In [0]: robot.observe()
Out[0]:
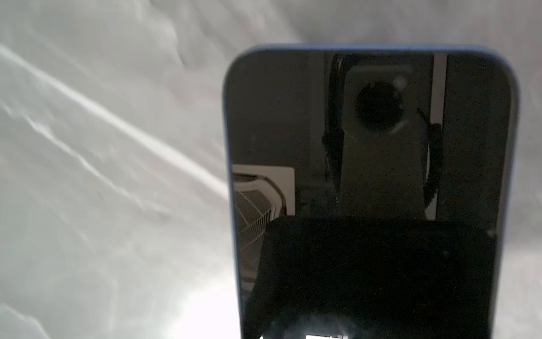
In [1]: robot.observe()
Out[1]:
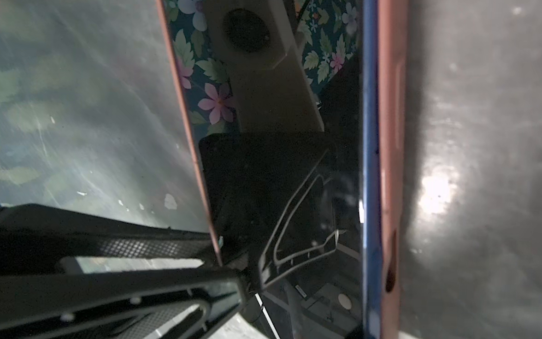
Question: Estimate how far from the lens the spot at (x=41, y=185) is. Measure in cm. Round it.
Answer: 34 cm

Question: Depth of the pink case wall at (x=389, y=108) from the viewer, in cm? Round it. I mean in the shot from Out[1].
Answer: 6 cm

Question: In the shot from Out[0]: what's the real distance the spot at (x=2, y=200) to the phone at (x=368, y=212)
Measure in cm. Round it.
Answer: 14 cm

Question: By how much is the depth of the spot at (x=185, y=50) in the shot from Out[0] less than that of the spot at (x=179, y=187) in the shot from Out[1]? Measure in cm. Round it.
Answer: 5 cm

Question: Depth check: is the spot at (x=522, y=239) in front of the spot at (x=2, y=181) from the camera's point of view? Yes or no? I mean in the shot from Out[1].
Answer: yes

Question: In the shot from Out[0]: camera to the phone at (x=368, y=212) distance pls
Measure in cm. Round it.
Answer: 8 cm

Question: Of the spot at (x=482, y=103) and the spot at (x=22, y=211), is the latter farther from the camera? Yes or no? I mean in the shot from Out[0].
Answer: yes

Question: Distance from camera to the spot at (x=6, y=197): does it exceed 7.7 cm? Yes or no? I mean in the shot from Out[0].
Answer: yes

